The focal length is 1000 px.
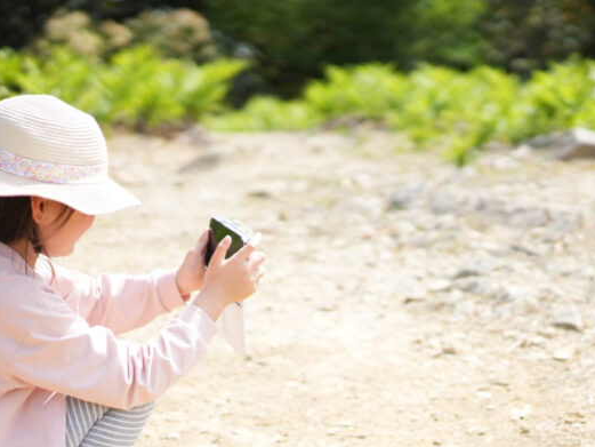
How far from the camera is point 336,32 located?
46.2ft

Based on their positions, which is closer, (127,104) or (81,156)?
(81,156)

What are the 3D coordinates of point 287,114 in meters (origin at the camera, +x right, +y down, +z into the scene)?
(-0.10, -1.10, 10.27)

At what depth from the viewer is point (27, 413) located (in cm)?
238

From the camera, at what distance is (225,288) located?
2480 mm

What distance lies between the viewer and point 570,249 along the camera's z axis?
5.47m

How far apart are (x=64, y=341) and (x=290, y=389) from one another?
192cm

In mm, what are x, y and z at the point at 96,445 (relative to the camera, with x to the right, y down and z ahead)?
(-481, 532, 2423)

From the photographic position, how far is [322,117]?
10.2 metres

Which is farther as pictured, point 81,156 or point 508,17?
point 508,17

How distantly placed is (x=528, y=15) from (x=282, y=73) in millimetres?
3617

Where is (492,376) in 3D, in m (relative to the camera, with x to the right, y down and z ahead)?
(0.81, 0.64, 4.12)

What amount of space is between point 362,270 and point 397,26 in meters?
8.93

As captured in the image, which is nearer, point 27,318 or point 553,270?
point 27,318

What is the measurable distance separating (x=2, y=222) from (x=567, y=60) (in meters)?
10.4

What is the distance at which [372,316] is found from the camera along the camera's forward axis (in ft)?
16.0

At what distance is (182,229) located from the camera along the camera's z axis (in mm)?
6292

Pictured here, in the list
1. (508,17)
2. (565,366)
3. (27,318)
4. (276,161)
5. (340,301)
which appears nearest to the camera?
(27,318)

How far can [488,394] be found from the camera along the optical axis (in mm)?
3935

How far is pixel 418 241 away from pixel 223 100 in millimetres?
7924

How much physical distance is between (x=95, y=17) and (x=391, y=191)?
24.6 feet

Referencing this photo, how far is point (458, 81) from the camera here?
31.5ft

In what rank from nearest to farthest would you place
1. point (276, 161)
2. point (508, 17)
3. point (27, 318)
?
point (27, 318)
point (276, 161)
point (508, 17)
